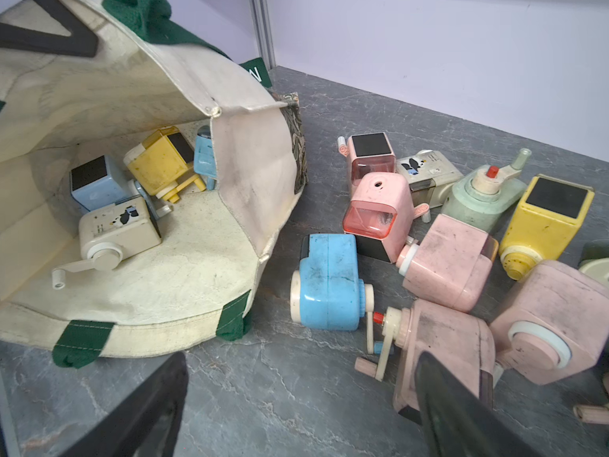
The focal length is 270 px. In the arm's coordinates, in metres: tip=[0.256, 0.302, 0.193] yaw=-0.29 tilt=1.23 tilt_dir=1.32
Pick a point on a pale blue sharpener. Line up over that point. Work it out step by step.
Pale blue sharpener: at (332, 298)
Going straight down, the gripper lands at: (321, 441)
Error right in the image: about 0.018 m
Error up in the image: about 0.091 m
Image right, in the arm's axes = (cos(yaw), sin(yaw)) = (cos(-0.29), sin(-0.29)) = (0.958, -0.286)
Image up, in the arm's axes = (-sin(yaw), cos(yaw)) = (0.286, 0.958)
Move = error right * image right + error up * image up = 0.018 * (0.958, -0.286) + 0.091 * (0.286, 0.958) = (0.043, 0.082) m
New position = tip + move = (0.256, 0.302) + (0.043, 0.082) = (0.299, 0.384) m
Length of the move = sqrt(0.043^2 + 0.082^2) = 0.093 m
Already lined up (within 0.02 m)? 0.093 >= 0.02, so no
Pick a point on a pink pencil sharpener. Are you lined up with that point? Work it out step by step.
Pink pencil sharpener: at (551, 327)
Going straight down, the gripper lands at: (321, 441)
Error right in the image: about 0.168 m
Error up in the image: about 0.050 m
Image right, in the arm's axes = (cos(yaw), sin(yaw)) = (cos(-0.29), sin(-0.29)) = (0.958, -0.286)
Image up, in the arm's axes = (-sin(yaw), cos(yaw)) = (0.286, 0.958)
Move = error right * image right + error up * image up = 0.168 * (0.958, -0.286) + 0.050 * (0.286, 0.958) = (0.175, 0.000) m
New position = tip + move = (0.256, 0.302) + (0.175, 0.000) = (0.431, 0.302) m
Length of the move = sqrt(0.175^2 + 0.000^2) = 0.175 m
Lined up (within 0.02 m)? 0.175 >= 0.02, so no
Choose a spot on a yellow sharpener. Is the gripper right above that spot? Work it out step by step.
Yellow sharpener: at (553, 205)
Going straight down, the gripper lands at: (321, 441)
Error right in the image: about 0.224 m
Error up in the image: about 0.148 m
Image right, in the arm's axes = (cos(yaw), sin(yaw)) = (cos(-0.29), sin(-0.29)) = (0.958, -0.286)
Image up, in the arm's axes = (-sin(yaw), cos(yaw)) = (0.286, 0.958)
Move = error right * image right + error up * image up = 0.224 * (0.958, -0.286) + 0.148 * (0.286, 0.958) = (0.257, 0.078) m
New position = tip + move = (0.256, 0.302) + (0.257, 0.078) = (0.513, 0.380) m
Length of the move = sqrt(0.257^2 + 0.078^2) = 0.269 m
Lined up (within 0.02 m)? 0.269 >= 0.02, so no
